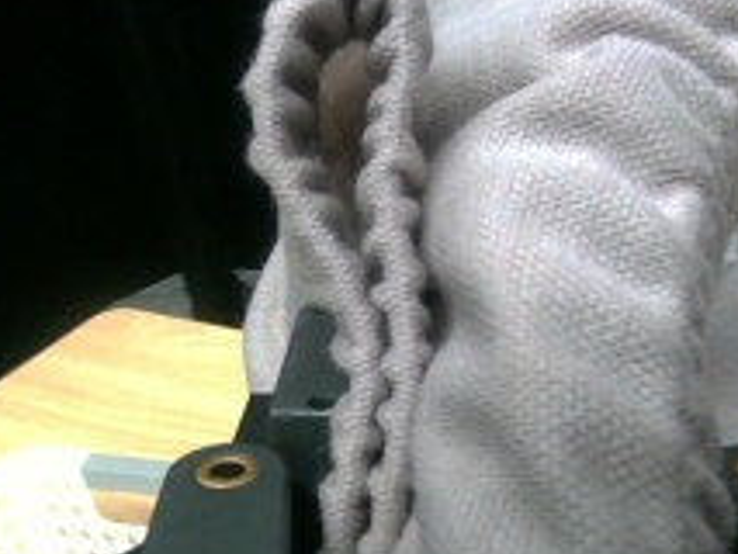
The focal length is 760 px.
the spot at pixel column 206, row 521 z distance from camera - 6.8 centimeters.
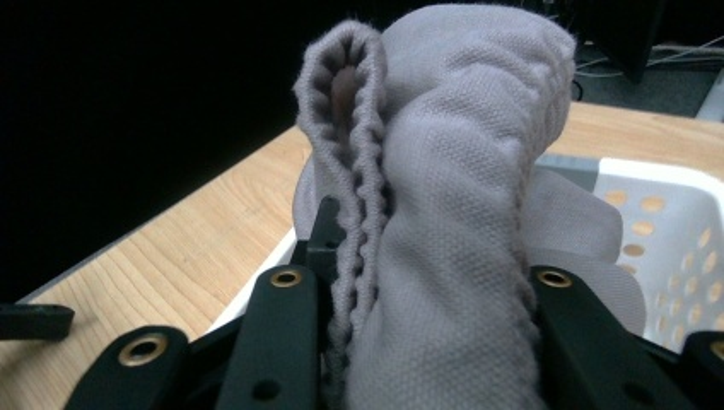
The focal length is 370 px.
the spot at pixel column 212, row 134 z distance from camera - 113.8 centimeters.
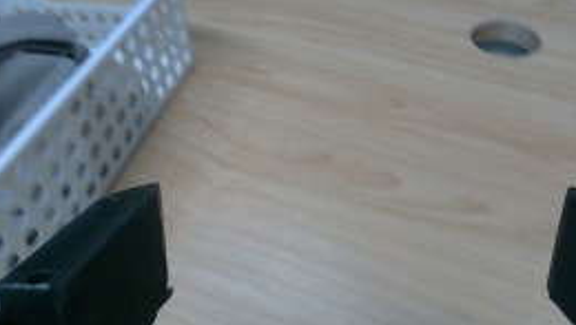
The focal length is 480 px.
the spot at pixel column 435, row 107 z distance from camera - 30.5 centimeters.
